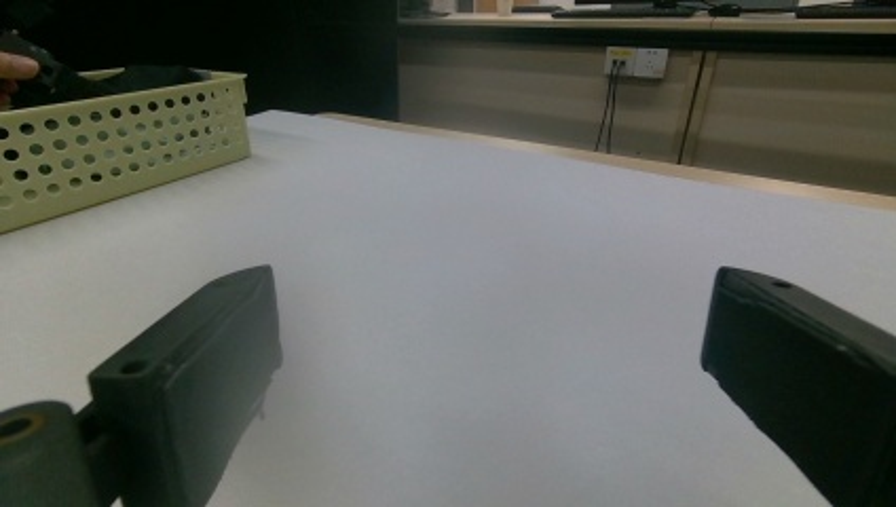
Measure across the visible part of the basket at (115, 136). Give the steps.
True size ≈ 8.2 cm
Edge pixels: (111, 95), (129, 193)
Size in pixels = √((129 - 111)² + (193 - 95)²) = 100 px
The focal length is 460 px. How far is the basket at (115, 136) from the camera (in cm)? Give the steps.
Distance = focal length × true size / size in pixels = 460 × 8.2 / 100 = 37.7 cm
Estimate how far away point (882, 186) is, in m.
1.203
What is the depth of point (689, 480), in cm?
15.7
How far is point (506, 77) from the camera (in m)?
1.555
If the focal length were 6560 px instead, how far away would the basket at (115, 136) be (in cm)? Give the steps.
Distance = focal length × true size / size in pixels = 6560 × 8.2 / 100 = 537.9 cm
